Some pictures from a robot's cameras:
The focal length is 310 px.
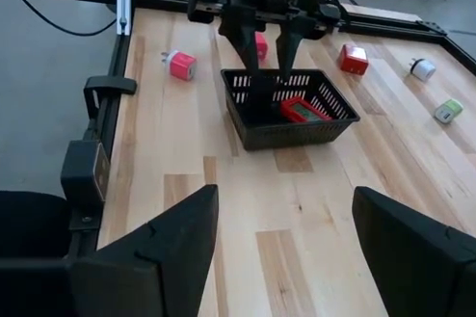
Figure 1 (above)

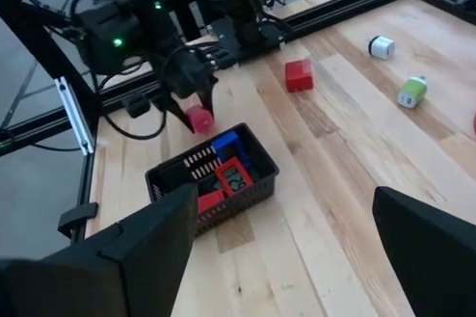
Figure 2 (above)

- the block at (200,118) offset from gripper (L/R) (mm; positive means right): -103
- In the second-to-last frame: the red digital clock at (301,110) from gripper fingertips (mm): 321
